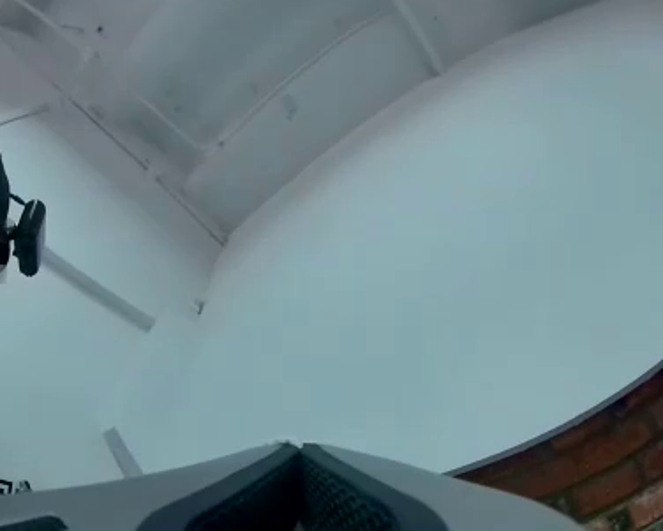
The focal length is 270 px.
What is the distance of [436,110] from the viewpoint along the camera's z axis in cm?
106.2

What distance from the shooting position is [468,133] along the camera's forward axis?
80.3 centimetres

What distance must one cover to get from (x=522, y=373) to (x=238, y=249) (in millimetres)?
1398

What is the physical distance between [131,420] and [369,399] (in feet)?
2.42

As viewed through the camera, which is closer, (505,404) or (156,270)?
(505,404)

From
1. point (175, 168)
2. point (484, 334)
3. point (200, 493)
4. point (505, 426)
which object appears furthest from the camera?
point (175, 168)

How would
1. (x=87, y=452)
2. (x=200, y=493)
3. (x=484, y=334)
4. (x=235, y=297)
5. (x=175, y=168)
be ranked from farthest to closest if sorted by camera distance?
(x=175, y=168)
(x=235, y=297)
(x=87, y=452)
(x=484, y=334)
(x=200, y=493)

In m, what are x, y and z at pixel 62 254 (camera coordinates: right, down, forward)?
(-1.045, -0.095, 0.771)

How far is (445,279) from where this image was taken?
1.652 ft

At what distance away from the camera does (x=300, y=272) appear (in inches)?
33.87

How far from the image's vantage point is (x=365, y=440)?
0.38 m

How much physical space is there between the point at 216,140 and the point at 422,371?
5.970 ft

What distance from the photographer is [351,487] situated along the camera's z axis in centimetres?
6.4

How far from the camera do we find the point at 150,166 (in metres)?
1.49

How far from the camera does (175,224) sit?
1.46 metres

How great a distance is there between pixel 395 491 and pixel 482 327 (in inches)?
15.86

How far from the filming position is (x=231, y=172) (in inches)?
64.26

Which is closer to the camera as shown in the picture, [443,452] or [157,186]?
[443,452]

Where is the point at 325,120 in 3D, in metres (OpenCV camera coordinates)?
(-0.025, -0.848, 1.524)

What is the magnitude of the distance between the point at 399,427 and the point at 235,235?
159.7cm

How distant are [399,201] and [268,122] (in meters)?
1.12

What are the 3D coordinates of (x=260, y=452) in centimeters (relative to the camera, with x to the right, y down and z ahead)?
(-2.7, 7.0, 8.3)

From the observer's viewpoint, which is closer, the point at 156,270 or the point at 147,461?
the point at 147,461
